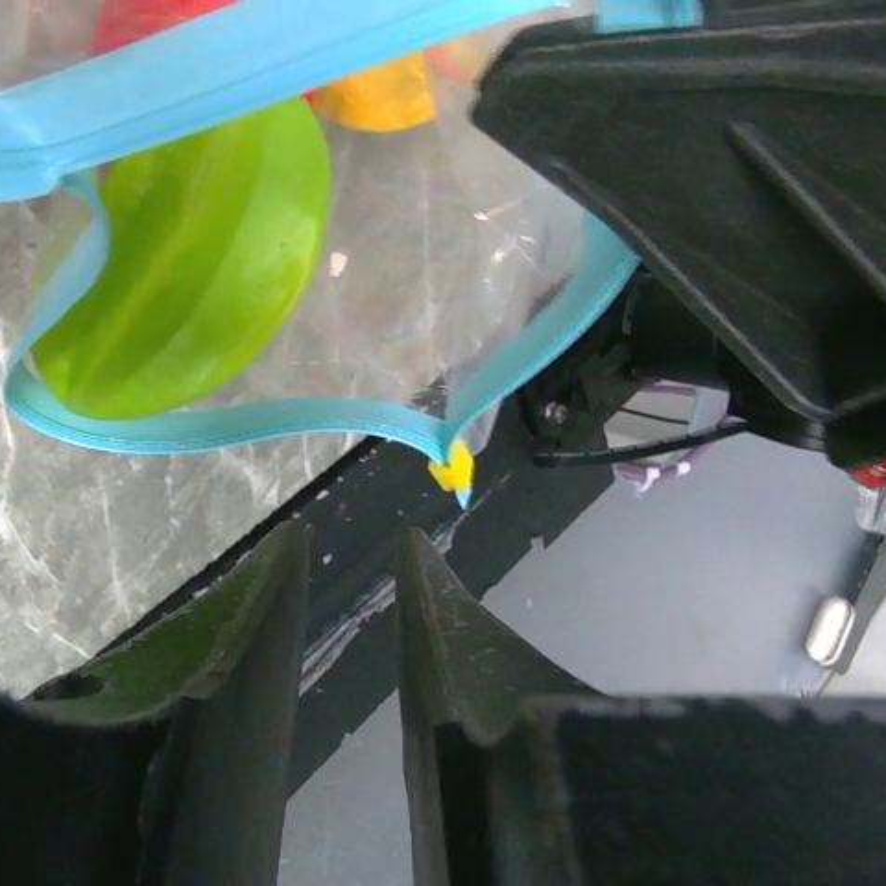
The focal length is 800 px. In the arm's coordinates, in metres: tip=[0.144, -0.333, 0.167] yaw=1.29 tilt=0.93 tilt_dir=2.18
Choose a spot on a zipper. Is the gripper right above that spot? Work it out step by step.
Zipper: pixel (263, 50)
Where the gripper would land: (66, 421)
Offset right in the image ≈ -0.021 m (measured in the arm's xy plane; from this camera angle, the point appears right of the landing spot)
Offset up in the image ≈ 0.080 m
Image right, in the arm's axes = (cos(yaw), sin(yaw)) = (cos(1.29), sin(1.29)) = (0.277, 0.961)
Image up, in the arm's axes = (-sin(yaw), cos(yaw)) = (-0.961, 0.277)
Move = offset right × image right + offset up × image up = -0.021 × (0.277, 0.961) + 0.080 × (-0.961, 0.277) = (-0.083, 0.002) m
Goal = tip + move = (0.144, -0.333) + (-0.083, 0.002) = (0.061, -0.331) m
Distance to move = √((-0.083)² + 0.002²) = 0.083 m
Lined up (within 0.02 m)? 0.083 ≥ 0.02, so no
